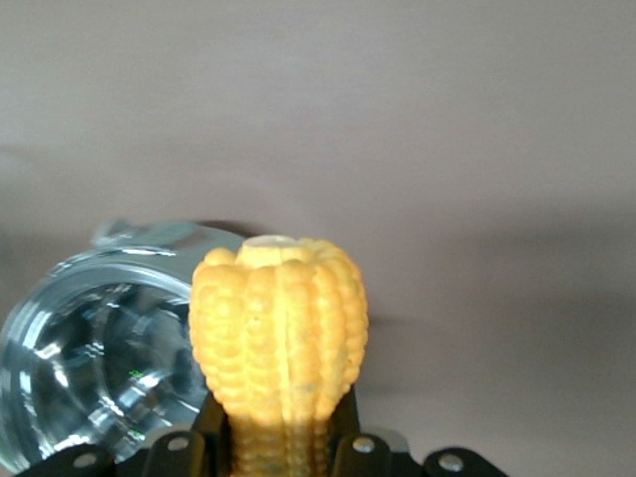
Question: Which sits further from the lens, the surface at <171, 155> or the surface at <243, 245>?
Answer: The more distant is the surface at <171, 155>.

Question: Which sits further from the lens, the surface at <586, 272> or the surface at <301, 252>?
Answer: The more distant is the surface at <586, 272>.

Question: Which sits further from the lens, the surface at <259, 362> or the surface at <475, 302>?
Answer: The more distant is the surface at <475, 302>.

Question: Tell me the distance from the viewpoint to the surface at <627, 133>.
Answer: 14.2 inches.

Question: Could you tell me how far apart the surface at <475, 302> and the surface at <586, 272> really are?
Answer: Straight line: 3.4 inches.

